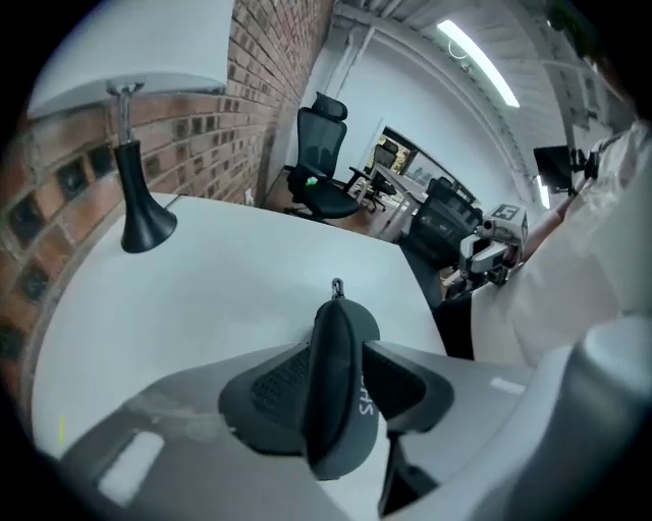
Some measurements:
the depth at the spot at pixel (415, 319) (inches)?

Roughly 9.7 in.

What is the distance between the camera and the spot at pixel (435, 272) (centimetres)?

Roughly 95.4 cm.

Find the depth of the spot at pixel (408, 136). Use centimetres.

Roughly 181.5 cm.

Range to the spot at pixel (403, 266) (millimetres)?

Roughly 339 mm.

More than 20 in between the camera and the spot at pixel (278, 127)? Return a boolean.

True

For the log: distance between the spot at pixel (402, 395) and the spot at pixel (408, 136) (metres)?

Roughly 2.927 m.

